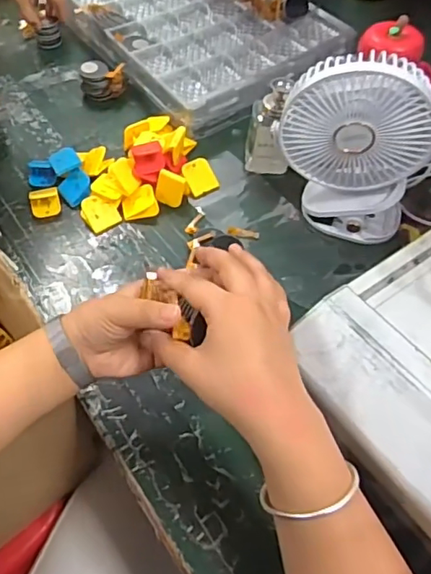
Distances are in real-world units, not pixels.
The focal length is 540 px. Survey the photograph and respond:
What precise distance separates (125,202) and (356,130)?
10.52 inches

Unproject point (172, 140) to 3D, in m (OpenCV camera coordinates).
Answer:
(-0.058, -0.184, 0.654)

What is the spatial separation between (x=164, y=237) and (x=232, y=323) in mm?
289

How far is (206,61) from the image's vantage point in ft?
2.495

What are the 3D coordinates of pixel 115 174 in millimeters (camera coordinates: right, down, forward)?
(-126, -141, 642)

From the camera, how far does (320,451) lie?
359 millimetres

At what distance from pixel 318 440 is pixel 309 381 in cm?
6.3

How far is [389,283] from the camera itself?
44.7 centimetres

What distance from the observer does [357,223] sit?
63.7 centimetres

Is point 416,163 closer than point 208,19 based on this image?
Yes

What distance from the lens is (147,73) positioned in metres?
0.742

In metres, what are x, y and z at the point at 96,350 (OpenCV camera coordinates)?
(-0.095, 0.047, 0.411)

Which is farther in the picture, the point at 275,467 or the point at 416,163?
the point at 416,163

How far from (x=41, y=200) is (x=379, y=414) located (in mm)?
446

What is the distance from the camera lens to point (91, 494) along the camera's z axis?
2.157ft

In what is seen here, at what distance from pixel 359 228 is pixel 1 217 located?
1.381ft

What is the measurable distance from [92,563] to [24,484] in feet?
0.460

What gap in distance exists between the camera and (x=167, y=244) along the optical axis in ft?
2.055

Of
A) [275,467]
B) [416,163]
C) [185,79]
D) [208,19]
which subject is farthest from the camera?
[208,19]

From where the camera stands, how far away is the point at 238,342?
36.3 cm

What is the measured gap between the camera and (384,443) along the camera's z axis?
0.391 metres

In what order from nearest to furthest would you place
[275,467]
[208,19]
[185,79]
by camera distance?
[275,467], [185,79], [208,19]

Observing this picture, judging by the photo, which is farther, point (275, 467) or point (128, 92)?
point (128, 92)
